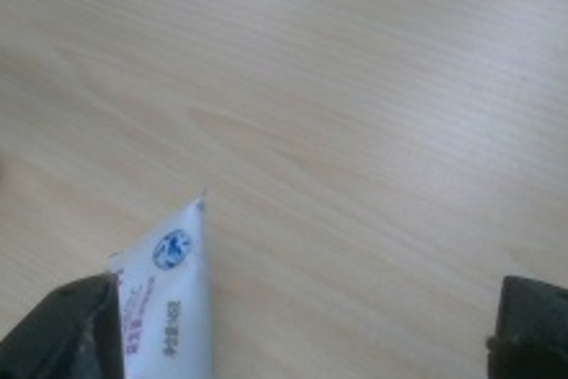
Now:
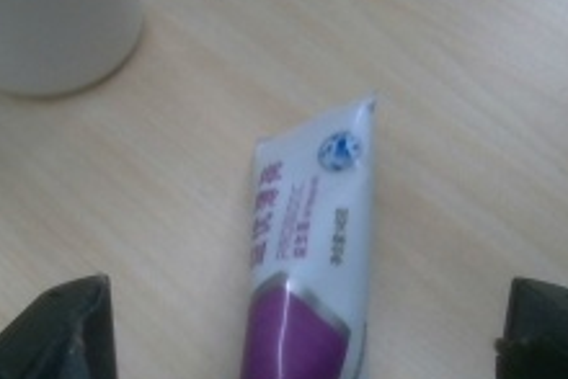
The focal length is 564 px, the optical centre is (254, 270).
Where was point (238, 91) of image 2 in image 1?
[92, 213]
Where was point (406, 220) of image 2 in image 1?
[260, 310]
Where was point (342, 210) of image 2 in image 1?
[174, 302]
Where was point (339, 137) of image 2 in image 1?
[171, 237]
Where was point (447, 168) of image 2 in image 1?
[297, 257]
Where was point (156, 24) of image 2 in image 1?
[12, 164]
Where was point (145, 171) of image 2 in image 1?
out of view
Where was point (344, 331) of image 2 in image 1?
out of view
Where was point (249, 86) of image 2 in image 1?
[102, 208]
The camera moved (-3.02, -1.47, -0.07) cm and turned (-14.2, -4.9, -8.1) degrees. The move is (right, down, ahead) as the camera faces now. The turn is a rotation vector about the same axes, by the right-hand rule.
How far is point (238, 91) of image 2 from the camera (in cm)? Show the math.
In image 1: (92, 213)
Lens distortion: small
With the camera's turn undone = (92, 213) rotated by (14.2, 4.9, 8.1) degrees = (155, 48)
Shift in x = 155 - 238 = -83 px
Pixels from centre = 155 - 254 = -99 px
Depth = (focal length × move right - pixels from centre × move ahead) / shift = (564 × (-3.02) - (-99) × (-0.07)) / (-83) = (-1703.28 - 6.93) / (-83) = -1710.21 / (-83) = 20.6 cm
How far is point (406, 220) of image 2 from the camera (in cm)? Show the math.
In image 1: (260, 310)
Lens distortion: small
With the camera's turn undone = (260, 310) rotated by (14.2, 4.9, 8.1) degrees = (313, 173)
Shift in x = 313 - 406 = -93 px
Pixels from centre = 313 - 254 = 59 px
Depth = (focal length × move right - pixels from centre × move ahead) / shift = (564 × (-3.02) - 59 × (-0.07)) / (-93) = (-1703.28 - (-4.13)) / (-93) = -1699.15 / (-93) = 18.3 cm
